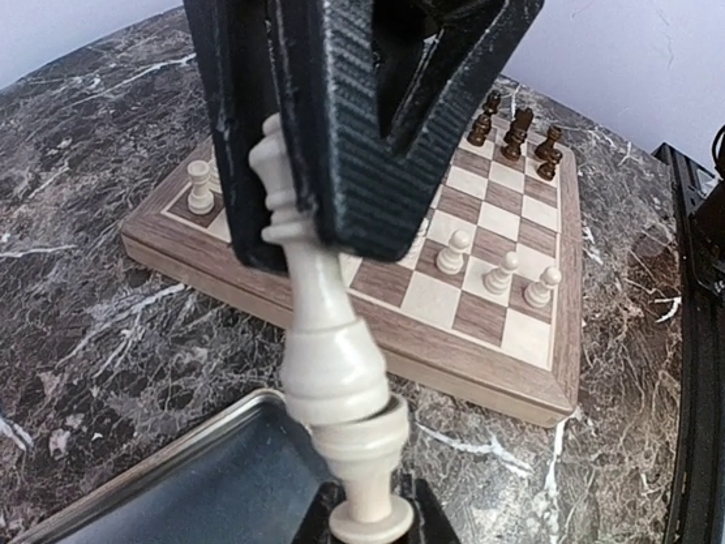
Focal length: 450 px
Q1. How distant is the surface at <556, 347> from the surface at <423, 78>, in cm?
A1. 21.7 cm

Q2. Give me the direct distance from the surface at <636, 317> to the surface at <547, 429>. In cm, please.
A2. 14.2 cm

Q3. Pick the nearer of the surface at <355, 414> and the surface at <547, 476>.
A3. The surface at <355, 414>

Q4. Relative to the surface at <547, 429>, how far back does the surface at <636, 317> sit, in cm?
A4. 7.0 cm

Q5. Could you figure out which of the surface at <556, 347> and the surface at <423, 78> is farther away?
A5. The surface at <556, 347>

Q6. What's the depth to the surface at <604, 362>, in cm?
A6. 27.9 cm

